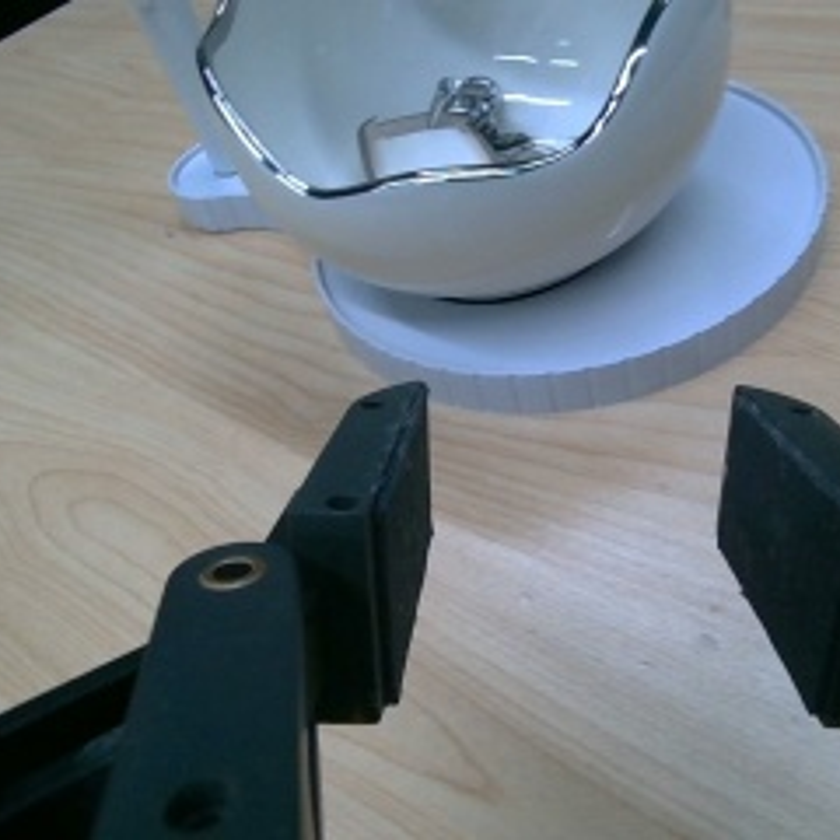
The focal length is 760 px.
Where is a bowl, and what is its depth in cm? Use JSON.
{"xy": [463, 134], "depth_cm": 24.4}
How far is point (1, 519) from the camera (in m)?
0.223
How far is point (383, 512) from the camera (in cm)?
7.6
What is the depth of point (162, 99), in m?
0.401
